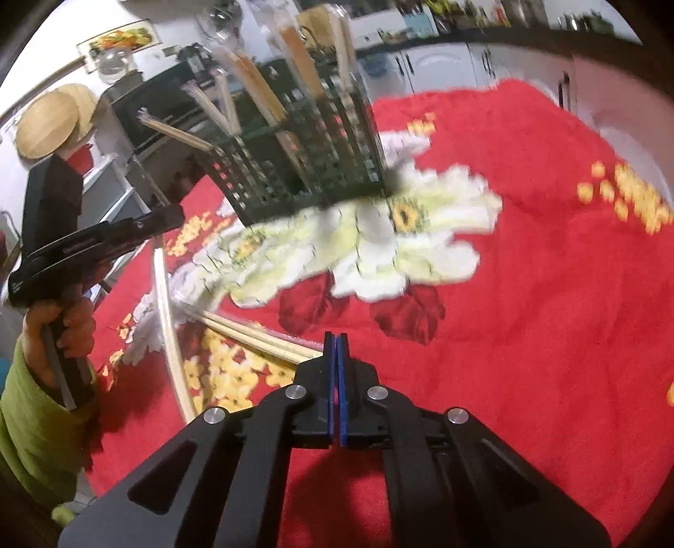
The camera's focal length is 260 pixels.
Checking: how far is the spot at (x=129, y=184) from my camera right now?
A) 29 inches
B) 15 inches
A
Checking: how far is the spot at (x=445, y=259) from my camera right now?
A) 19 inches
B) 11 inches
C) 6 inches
C
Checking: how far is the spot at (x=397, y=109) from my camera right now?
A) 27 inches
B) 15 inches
B
